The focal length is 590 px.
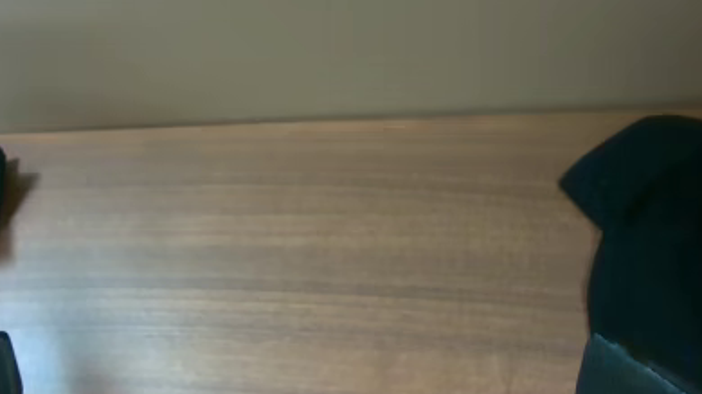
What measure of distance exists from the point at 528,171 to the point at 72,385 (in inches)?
20.02

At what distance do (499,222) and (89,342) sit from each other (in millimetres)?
431

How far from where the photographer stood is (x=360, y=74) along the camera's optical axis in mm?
654

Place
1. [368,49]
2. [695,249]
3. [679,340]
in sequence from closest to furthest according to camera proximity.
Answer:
[679,340]
[695,249]
[368,49]

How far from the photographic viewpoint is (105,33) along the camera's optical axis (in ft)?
2.018

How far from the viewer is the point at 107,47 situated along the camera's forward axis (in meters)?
0.634

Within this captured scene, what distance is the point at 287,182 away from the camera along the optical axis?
0.668 m

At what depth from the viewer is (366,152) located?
679mm

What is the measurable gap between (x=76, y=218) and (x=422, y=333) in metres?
0.419

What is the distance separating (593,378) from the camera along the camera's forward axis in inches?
3.85

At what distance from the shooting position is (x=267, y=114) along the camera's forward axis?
2.359 ft

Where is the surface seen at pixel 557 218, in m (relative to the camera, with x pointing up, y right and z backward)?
(-0.020, 0.205, -0.602)

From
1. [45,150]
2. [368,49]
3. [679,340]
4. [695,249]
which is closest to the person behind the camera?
[679,340]

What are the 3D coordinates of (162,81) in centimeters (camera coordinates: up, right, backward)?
(13.8, -22.5, -67.6)

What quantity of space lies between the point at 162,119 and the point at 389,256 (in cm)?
35.1

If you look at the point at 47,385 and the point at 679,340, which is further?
the point at 47,385

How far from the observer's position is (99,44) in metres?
0.629

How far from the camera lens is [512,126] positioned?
675 mm

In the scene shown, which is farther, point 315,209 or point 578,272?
point 315,209

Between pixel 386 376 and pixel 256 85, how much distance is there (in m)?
0.353

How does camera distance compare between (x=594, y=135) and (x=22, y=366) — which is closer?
(x=22, y=366)

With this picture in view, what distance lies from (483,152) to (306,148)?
202mm

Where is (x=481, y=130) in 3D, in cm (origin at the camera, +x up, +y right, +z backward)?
(7.8, 14.9, -67.8)
